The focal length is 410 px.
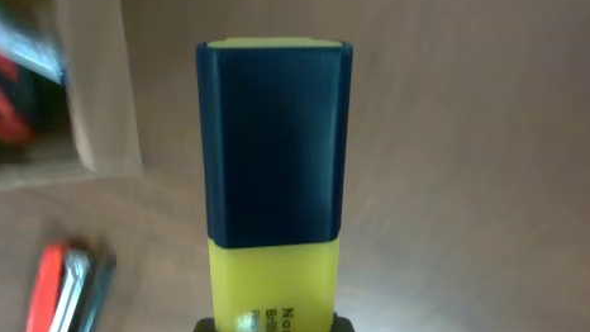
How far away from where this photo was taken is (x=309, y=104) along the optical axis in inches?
2.59

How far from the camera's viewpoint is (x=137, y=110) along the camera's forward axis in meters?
0.265

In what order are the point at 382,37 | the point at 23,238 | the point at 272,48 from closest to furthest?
the point at 272,48
the point at 23,238
the point at 382,37

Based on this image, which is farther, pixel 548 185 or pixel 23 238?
pixel 548 185

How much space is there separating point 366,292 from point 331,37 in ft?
0.587

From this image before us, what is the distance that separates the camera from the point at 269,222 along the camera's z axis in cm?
7.0

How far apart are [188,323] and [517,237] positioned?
24.5 cm

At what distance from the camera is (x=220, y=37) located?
0.904ft

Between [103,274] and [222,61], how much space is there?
0.775 ft

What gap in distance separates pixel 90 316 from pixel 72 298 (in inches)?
0.64

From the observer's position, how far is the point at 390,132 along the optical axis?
11.56 inches

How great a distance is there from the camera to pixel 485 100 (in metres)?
0.307

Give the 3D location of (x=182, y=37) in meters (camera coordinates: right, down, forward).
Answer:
(-0.074, -0.084, 0.271)

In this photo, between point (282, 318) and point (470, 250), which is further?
point (470, 250)

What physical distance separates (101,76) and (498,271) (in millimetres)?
309

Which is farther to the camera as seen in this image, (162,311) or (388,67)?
(388,67)

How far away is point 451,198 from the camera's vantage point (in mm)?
300

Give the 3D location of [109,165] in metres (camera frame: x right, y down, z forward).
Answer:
(-0.121, 0.000, 0.261)

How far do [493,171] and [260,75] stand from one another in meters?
0.286

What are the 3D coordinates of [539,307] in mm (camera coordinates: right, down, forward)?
(184, 106, 311)

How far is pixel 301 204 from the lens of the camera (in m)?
0.070

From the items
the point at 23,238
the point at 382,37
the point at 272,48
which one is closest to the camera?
the point at 272,48

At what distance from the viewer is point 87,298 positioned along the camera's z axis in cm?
24.7
